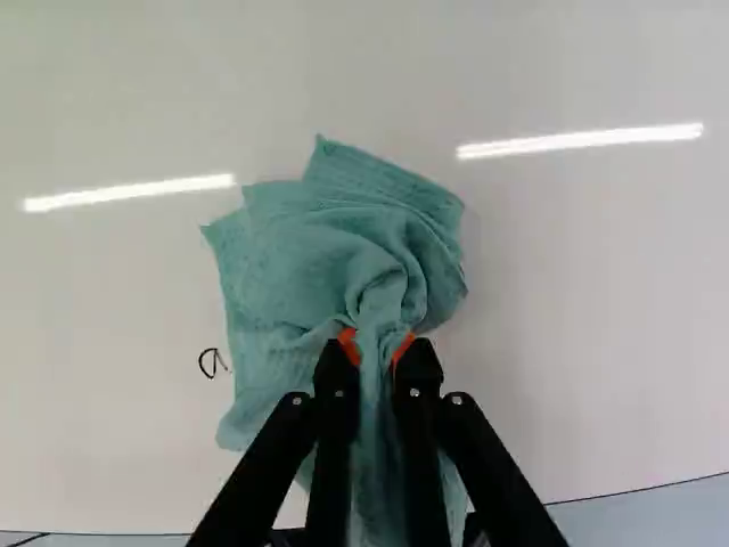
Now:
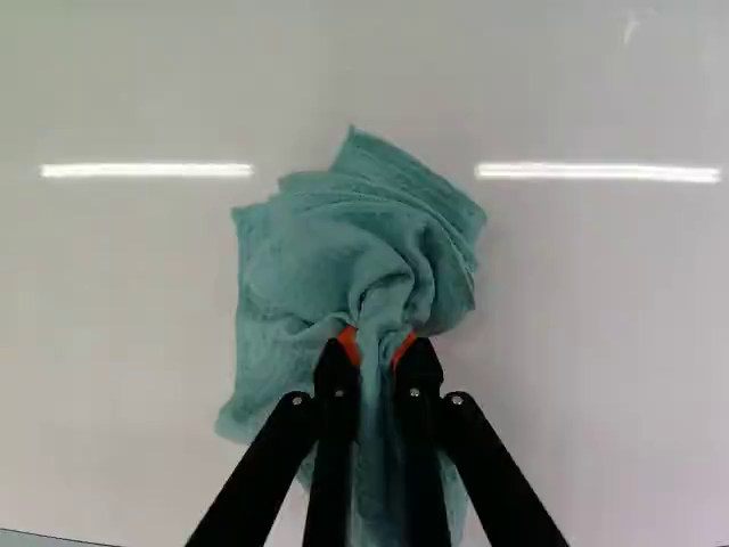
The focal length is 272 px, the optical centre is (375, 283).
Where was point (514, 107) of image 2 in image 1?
[393, 60]
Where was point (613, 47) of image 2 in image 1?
out of view
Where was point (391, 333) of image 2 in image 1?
moved
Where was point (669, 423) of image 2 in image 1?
[588, 358]
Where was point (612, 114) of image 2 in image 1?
[493, 53]
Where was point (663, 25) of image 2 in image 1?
out of view
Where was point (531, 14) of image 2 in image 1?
out of view
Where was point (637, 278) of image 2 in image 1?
[535, 215]
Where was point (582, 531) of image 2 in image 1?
hidden
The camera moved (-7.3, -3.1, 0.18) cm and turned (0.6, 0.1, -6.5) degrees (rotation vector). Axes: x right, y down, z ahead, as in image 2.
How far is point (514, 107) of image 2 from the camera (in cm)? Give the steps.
Same point in image 1: (393, 60)
Lens distortion: small
Without the rotation = (393, 60) rotated by (-0.6, -0.1, 6.5) degrees = (417, 68)
Parallax in x = 417 - 514 = -97 px
Pixels from centre = 417 - 375 = 42 px
Depth = (focal length · move right - pixels from centre · move ahead) / parallax = (272 · (-7.3) - 42 · 0.18) / (-97) = (-1985.6 - 7.56) / (-97) = -1993.16 / (-97) = 20.5 cm
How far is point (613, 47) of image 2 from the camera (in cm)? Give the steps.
Same point in image 1: out of view, so can't triangulate
Depth ≈ 20.1 cm
